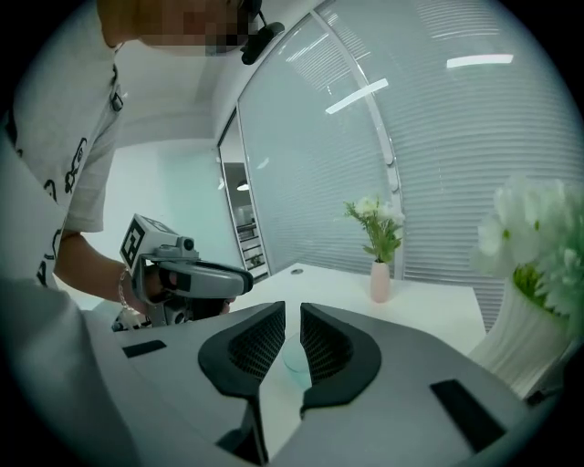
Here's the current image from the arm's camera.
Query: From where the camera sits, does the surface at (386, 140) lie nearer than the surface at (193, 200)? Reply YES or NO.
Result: YES
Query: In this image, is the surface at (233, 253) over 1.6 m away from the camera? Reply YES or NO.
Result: YES
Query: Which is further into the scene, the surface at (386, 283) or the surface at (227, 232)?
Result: The surface at (227, 232) is the more distant one.
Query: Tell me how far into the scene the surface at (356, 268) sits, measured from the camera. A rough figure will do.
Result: Maybe 0.7 m.
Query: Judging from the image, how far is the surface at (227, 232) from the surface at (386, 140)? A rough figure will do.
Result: 2.1 m or so.
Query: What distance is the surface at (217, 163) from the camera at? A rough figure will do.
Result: Somewhere near 1.9 m.
